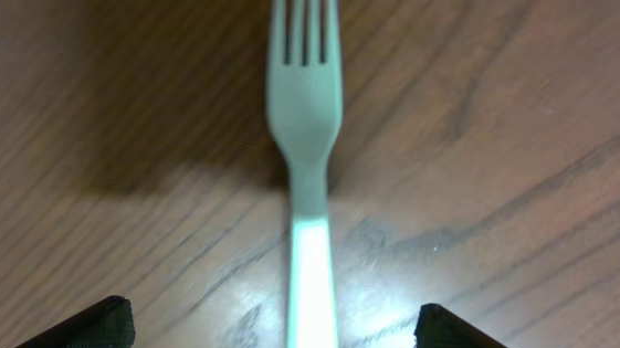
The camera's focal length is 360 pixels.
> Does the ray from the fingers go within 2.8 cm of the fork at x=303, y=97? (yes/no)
no
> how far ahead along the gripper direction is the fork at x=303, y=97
0.057 m
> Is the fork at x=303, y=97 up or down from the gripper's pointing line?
up
